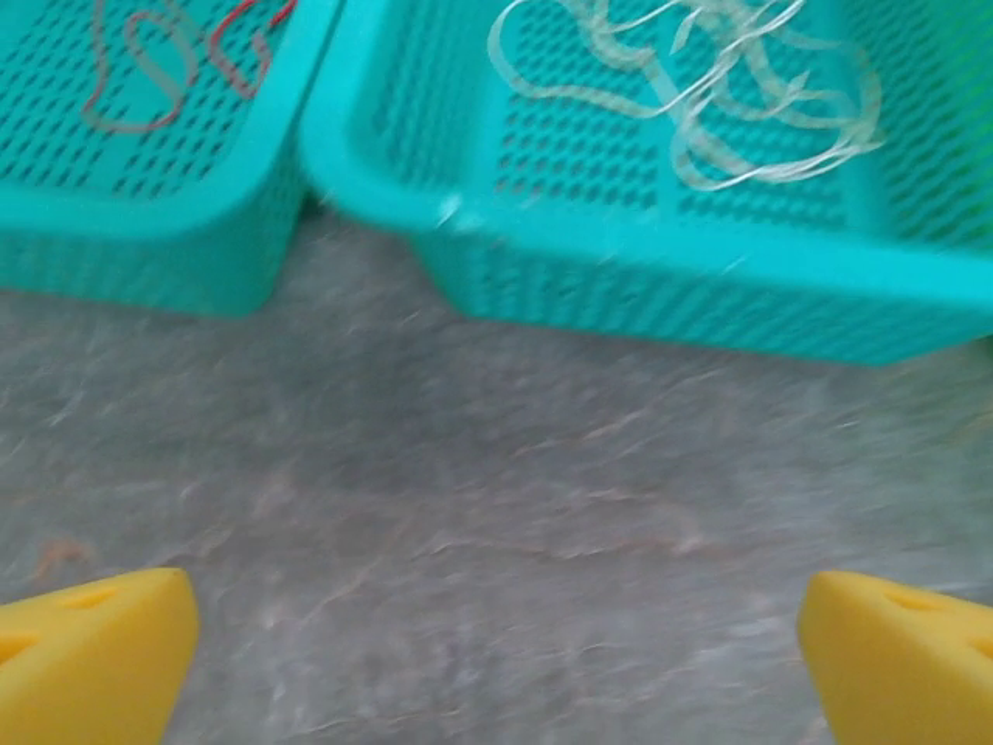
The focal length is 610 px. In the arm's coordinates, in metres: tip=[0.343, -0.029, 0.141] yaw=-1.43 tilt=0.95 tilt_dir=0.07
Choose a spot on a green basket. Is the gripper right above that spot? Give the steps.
Green basket: at (174, 218)
Going straight down, the gripper lands at: (467, 655)
Error right in the picture ≈ -0.079 m
Error up in the picture ≈ 0.093 m
Picture right, in the arm's axes = (cos(yaw), sin(yaw)) = (cos(-1.43), sin(-1.43)) = (0.140, -0.990)
Picture up, in the arm's axes = (-sin(yaw), cos(yaw)) = (0.990, 0.140)
Move = error right × picture right + error up × picture up = -0.079 × (0.140, -0.990) + 0.093 × (0.990, 0.140) = (0.081, 0.091) m
Goal = tip + move = (0.343, -0.029) + (0.081, 0.091) = (0.424, 0.062) m
Length of the move = √(0.081² + 0.091²) = 0.122 m
Lined up (within 0.02 m)? 0.122 ≥ 0.02, so no
